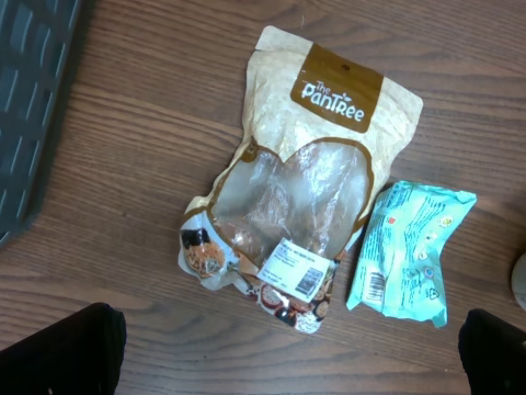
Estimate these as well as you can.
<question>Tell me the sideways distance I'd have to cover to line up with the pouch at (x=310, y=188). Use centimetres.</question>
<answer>1.7 right</answer>
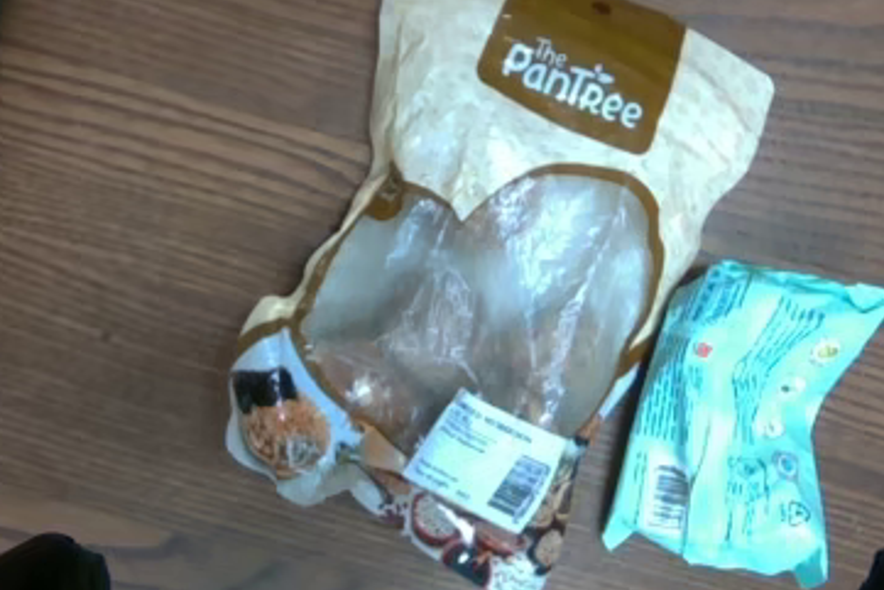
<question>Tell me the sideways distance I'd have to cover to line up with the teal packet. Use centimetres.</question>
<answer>9.8 right</answer>
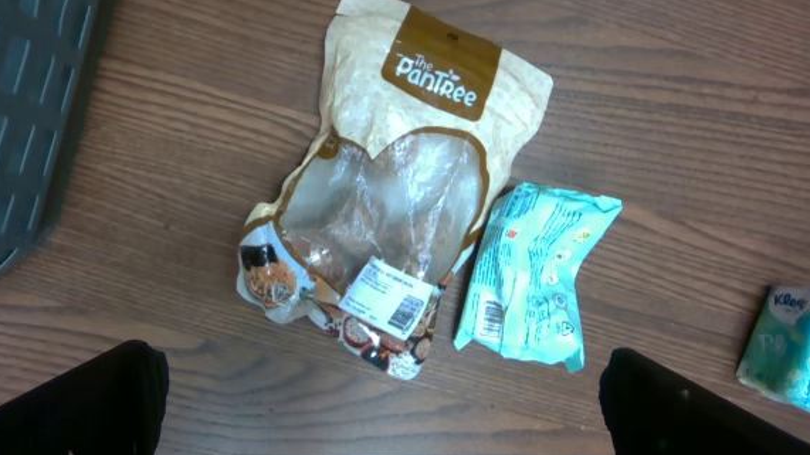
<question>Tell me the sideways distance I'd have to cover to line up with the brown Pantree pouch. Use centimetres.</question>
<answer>1.7 right</answer>
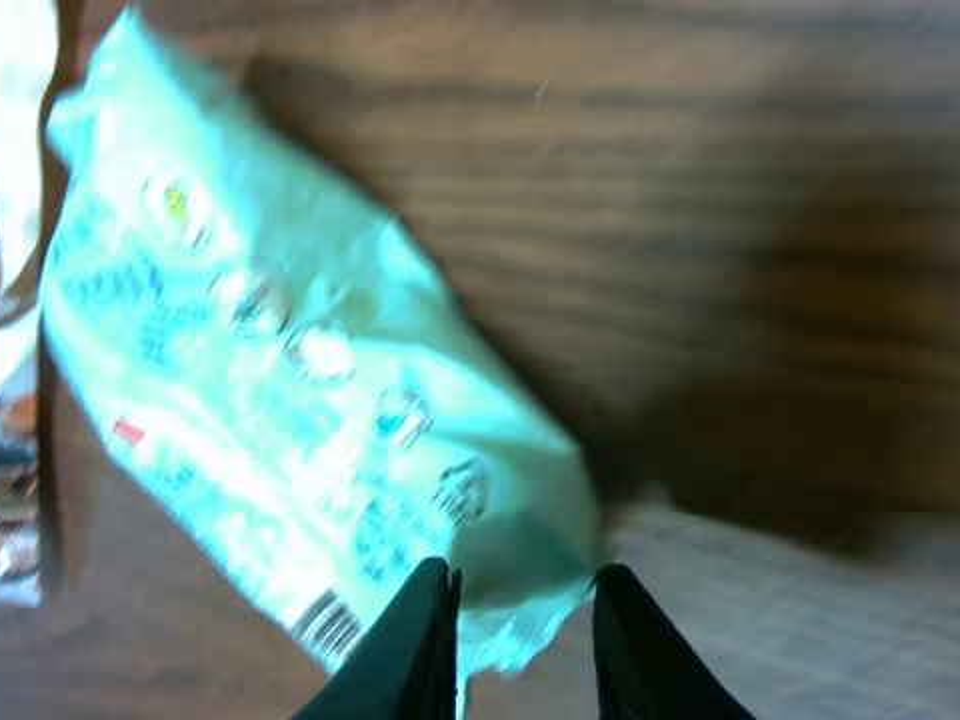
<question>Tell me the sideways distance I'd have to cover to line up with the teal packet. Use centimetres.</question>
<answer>3.8 left</answer>
